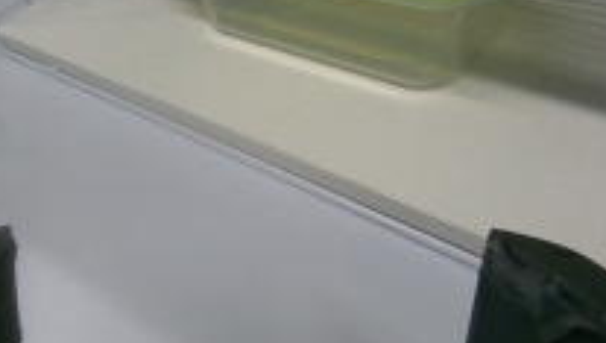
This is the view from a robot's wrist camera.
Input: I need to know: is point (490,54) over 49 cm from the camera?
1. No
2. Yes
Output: 1
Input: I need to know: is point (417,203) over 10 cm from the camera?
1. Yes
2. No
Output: 1
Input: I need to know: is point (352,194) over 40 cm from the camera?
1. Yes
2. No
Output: 2
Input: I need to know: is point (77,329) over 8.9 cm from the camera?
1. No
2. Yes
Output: 2
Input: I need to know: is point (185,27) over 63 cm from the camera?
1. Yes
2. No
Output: 2
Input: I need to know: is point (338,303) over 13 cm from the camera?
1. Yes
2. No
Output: 1
